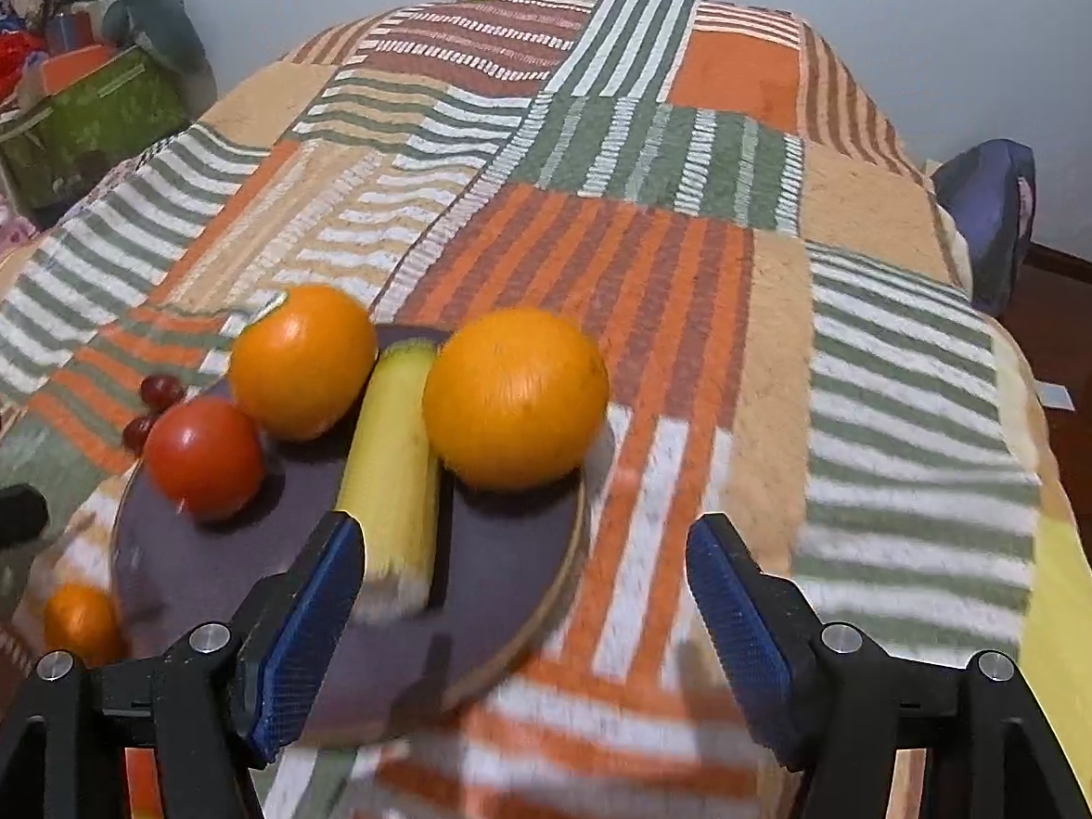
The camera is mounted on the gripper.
width across the orange @ [520, 385] = 61 mm
d(the dark purple plate @ [509, 548], the red tomato @ [200, 456]) = 119 mm
the striped patchwork blanket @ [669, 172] vs the orange @ [520, 385] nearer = the orange
